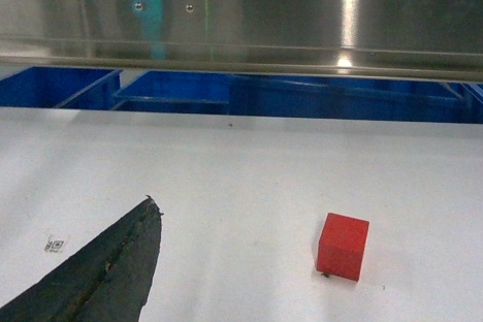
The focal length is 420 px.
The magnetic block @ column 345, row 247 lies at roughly 32.1 centimeters from the camera.
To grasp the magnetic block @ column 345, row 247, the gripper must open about 3.4 centimeters.
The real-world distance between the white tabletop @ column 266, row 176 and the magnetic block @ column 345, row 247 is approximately 14.9 centimeters.
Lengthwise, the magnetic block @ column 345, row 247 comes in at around 4.8 centimeters.
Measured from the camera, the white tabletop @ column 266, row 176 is 44.7 centimeters away.
